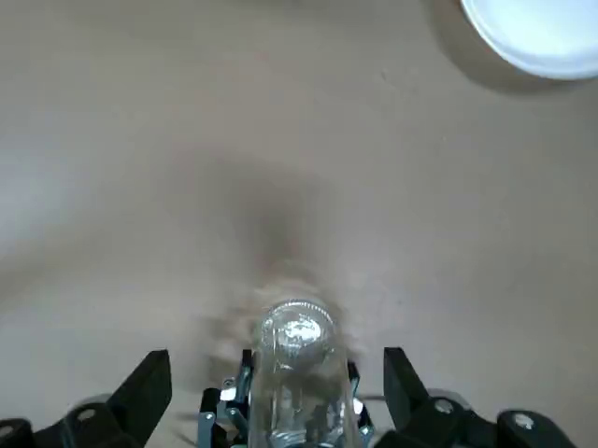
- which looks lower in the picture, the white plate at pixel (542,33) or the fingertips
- The fingertips.
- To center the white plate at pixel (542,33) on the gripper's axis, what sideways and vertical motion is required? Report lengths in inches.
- Right 7 inches; up 7 inches.
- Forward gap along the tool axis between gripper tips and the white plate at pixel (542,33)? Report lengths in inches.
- 5 inches.
